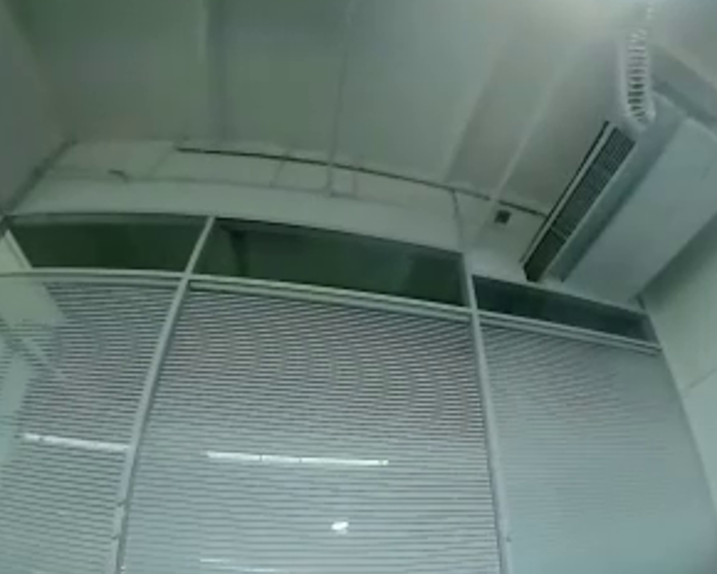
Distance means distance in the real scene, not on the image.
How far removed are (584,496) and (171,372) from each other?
170.5cm

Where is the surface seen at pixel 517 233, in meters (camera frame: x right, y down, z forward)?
(0.989, -0.375, 2.293)

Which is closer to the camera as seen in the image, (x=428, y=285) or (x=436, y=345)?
(x=436, y=345)

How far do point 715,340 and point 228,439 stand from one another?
2.389 metres

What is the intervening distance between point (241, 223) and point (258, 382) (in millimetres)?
898

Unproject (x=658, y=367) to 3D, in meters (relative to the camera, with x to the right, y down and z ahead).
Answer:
(1.721, 0.369, 1.700)

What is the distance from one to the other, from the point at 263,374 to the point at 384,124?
163.1 cm

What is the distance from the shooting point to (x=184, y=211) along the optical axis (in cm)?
194.4

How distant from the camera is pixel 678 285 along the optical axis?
71.94 inches

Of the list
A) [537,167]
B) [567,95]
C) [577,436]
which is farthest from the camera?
[537,167]

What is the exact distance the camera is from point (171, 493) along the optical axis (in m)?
1.050

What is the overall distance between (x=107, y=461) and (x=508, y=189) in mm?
2612

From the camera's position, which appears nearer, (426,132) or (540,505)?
(540,505)

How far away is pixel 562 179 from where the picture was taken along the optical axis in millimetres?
2329

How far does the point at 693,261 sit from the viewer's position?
175.7 centimetres

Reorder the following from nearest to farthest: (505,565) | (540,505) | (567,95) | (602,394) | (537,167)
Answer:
(505,565) → (540,505) → (602,394) → (567,95) → (537,167)

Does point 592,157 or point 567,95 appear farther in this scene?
point 567,95

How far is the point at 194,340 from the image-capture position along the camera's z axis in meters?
1.453

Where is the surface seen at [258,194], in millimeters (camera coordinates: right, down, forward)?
(-543, -512, 2123)

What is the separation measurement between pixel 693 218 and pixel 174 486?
2.593m

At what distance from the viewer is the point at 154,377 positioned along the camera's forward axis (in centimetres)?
131.4

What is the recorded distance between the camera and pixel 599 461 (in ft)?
4.158

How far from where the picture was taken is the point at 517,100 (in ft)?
6.672
